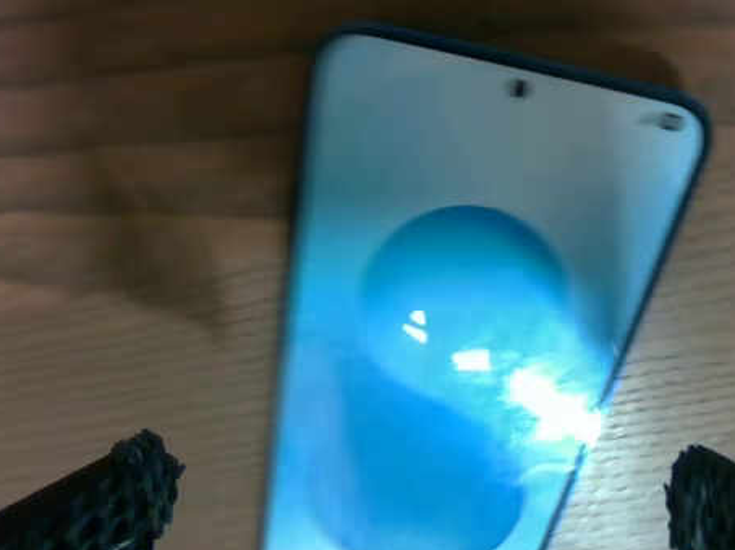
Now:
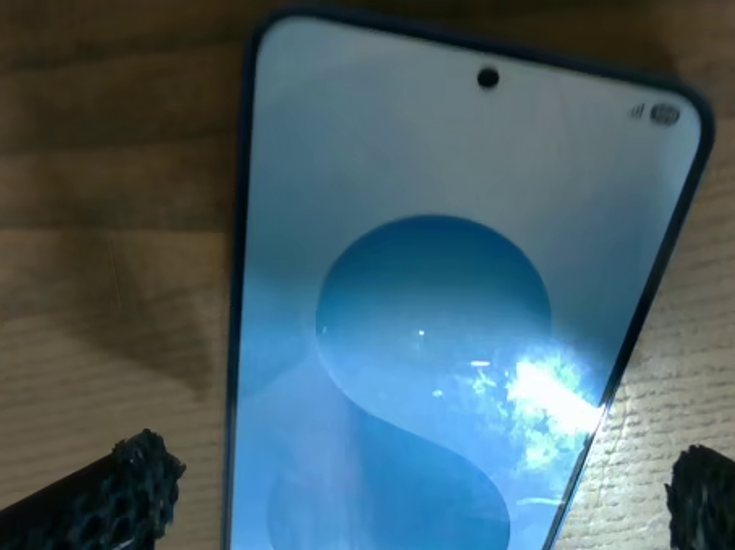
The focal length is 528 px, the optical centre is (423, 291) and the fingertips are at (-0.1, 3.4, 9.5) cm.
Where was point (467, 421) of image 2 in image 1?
[487, 393]
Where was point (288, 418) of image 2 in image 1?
[334, 382]
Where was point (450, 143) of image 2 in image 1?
[485, 144]
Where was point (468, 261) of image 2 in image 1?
[496, 246]
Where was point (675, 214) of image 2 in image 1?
[674, 211]
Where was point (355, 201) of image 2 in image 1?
[401, 193]
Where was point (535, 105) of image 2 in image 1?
[558, 114]
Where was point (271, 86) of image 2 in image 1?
[333, 93]
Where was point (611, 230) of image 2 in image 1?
[620, 222]
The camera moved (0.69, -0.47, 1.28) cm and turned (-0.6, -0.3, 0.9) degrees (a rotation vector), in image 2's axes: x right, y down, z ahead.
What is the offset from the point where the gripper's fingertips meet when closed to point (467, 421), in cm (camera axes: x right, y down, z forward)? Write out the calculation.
In image 1: (487, 393)
Lens distortion: small
Without the rotation = (487, 393) rotated by (0.6, 0.3, -0.9) degrees = (491, 386)
Shift in y = 386 − 421 = -35 px
Pixels from centre = 386 − 291 = 95 px
Depth = (focal length × move down − pixels from centre × move ahead) / shift = (528 × (-0.47) − 95 × 1.28) / (-35) = (-248.16 − 121.6) / (-35) = -369.76 / (-35) = 10.6 cm
Right of the camera = (x − centre x) × depth / focal length = (467 − 423) × 10.6 / 528 = 0.9 cm
Down from the camera = (y − centre y) × depth / focal length = (421 − 291) × 10.6 / 528 = 2.6 cm
Offset = (right, down, depth) − fingertips = (0.9, 2.6, 10.6) − (-0.1, 3.4, 9.5) = (1.0, -0.8, 1.1) cm
Would the fingertips close on that exact spot? maybe
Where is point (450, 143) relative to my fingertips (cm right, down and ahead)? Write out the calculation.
In image 1: (485, 144)
Lens distortion: small
Without the rotation = (485, 144) rotated by (0.6, 0.3, -0.9) degrees = (486, 137)
Shift in x = 486 − 450 = 36 px
Pixels from centre = 486 − 423 = 63 px
Depth = (focal length × move right − pixels from centre × move ahead) / shift = (528 × 0.69 − 63 × 1.28) / 36 = (364.32 − 80.64) / 36 = 283.68 / 36 = 7.9 cm
Right of the camera = (x − centre x) × depth / focal length = (450 − 423) × 7.9 / 528 = 0.4 cm
Down from the camera = (y − centre y) × depth / focal length = (143 − 291) × 7.9 / 528 = -2.2 cm
Offset = (right, down, depth) − fingertips = (0.4, -2.2, 7.9) − (-0.1, 3.4, 9.5) = (0.5, -5.6, -1.6) cm
Would the fingertips close on that exact spot? no
